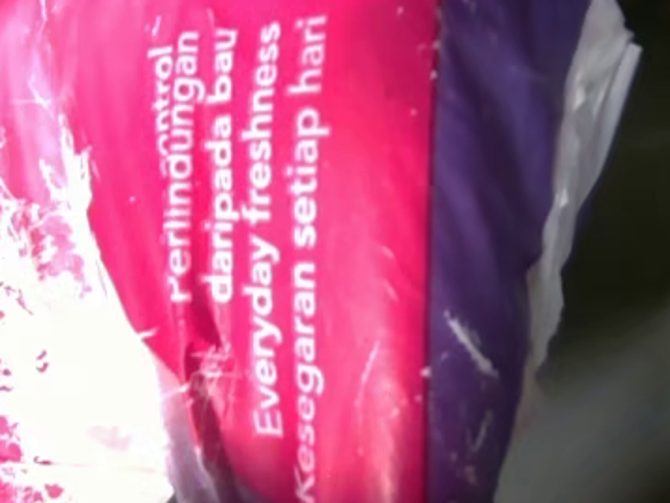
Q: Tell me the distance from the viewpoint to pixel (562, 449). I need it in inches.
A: 8.3 inches from the camera.
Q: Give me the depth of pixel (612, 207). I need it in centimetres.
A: It's about 19.6 centimetres away.
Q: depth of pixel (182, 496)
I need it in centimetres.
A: Approximately 6.5 centimetres.
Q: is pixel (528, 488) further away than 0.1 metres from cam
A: yes
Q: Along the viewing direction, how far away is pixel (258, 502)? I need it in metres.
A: About 0.065 metres.
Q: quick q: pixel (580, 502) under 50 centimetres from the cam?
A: yes
